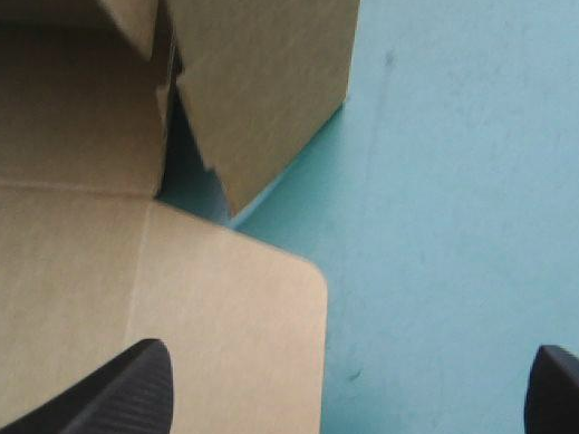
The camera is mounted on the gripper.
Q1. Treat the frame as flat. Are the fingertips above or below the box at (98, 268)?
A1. below

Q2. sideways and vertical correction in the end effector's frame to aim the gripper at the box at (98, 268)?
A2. 12.7 centimetres to the left and 4.2 centimetres down

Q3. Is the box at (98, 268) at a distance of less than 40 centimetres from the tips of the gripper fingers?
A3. yep

